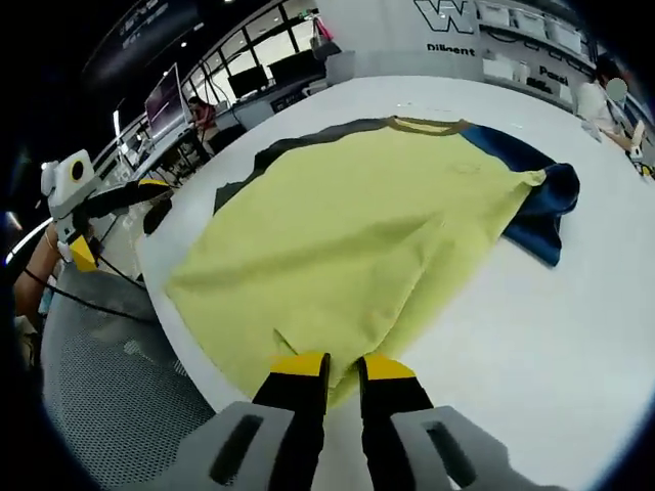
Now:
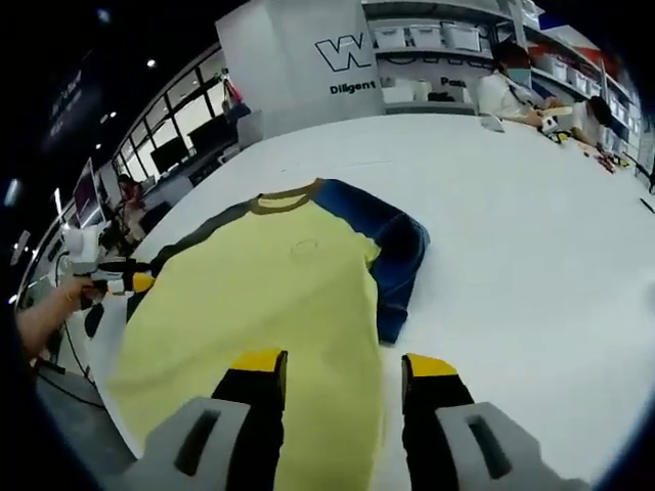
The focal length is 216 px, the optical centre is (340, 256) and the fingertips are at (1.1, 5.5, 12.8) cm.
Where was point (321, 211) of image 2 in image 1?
[472, 146]
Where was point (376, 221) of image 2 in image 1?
[529, 166]
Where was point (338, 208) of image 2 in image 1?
[489, 148]
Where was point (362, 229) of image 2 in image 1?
[517, 169]
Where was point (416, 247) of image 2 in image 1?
[576, 194]
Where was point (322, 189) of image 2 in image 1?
[470, 129]
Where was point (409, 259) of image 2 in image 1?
[568, 199]
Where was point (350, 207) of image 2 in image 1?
[501, 150]
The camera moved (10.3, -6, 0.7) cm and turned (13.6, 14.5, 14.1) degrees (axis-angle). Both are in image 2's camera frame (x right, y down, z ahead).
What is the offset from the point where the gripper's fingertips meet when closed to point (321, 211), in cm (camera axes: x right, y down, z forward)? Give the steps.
In image 1: (472, 146)
Lens distortion: too large to triangulate
Depth ≈ 28.1 cm
Right of the camera = (x - centre x) * depth / focal length = (321 - 340) * 28.1 / 216 = -2.5 cm
Down from the camera = (y - centre y) * depth / focal length = (211 - 256) * 28.1 / 216 = -5.9 cm
From the fingertips = (right, down, depth) - fingertips = (-2.5, -5.9, 28.1) - (1.1, 5.5, 12.8) = (-3.6, -11.4, 15.3) cm
Between the fingers? no
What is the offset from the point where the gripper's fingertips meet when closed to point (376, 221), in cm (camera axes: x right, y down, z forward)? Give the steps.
In image 1: (529, 166)
Lens distortion: too large to triangulate
Depth ≈ 21.3 cm
Right of the camera = (x - centre x) * depth / focal length = (376 - 340) * 21.3 / 216 = 3.6 cm
Down from the camera = (y - centre y) * depth / focal length = (221 - 256) * 21.3 / 216 = -3.5 cm
From the fingertips = (right, down, depth) - fingertips = (3.6, -3.5, 21.3) - (1.1, 5.5, 12.8) = (2.5, -9.0, 8.5) cm
Between the fingers? no
